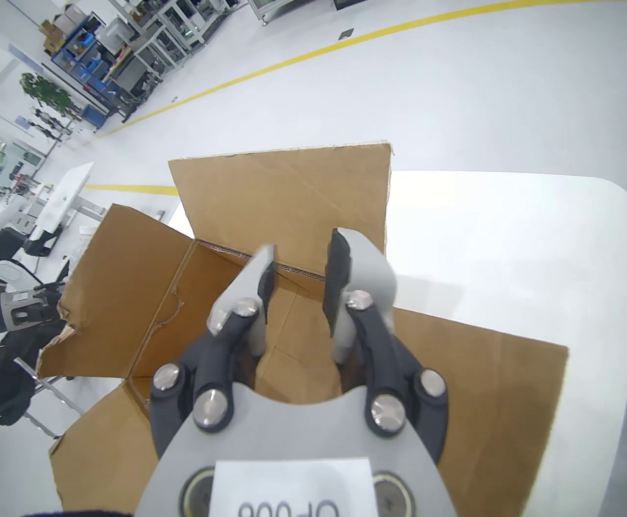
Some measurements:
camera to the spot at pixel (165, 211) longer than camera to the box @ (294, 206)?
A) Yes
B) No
A
